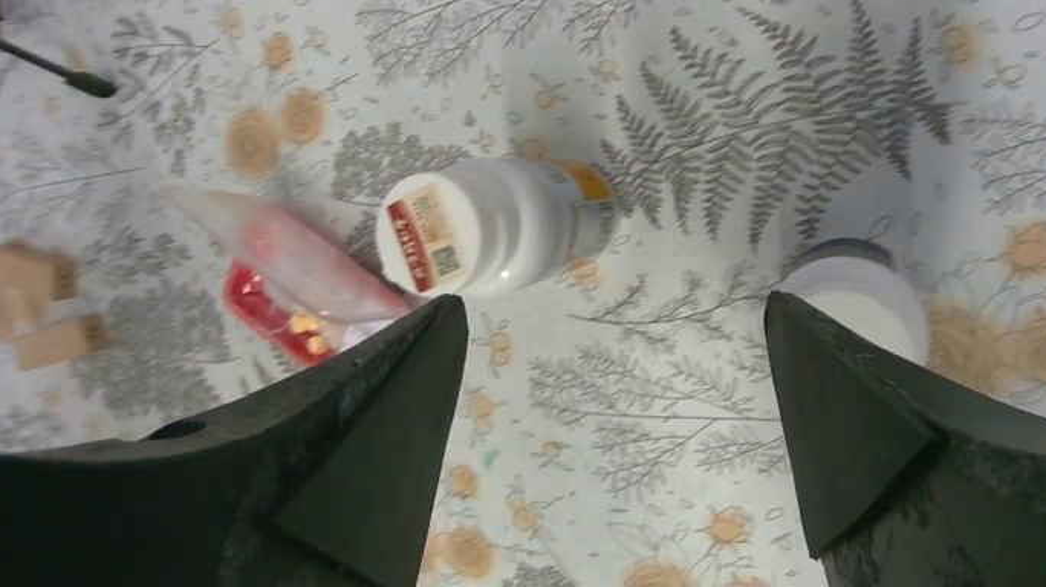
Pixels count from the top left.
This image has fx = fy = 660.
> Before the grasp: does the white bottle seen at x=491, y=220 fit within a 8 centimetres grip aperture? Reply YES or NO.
YES.
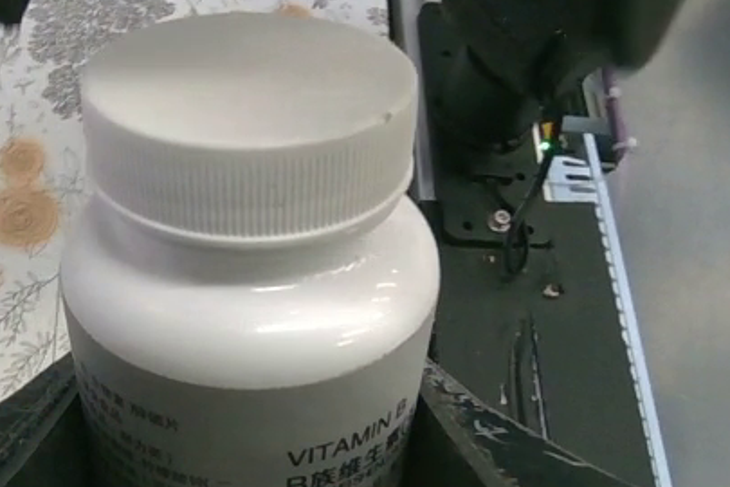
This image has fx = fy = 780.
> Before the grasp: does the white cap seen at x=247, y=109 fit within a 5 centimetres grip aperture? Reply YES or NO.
YES.
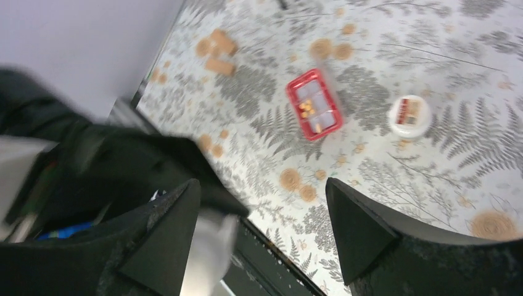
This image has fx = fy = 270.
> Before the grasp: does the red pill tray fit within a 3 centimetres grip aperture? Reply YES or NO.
NO.
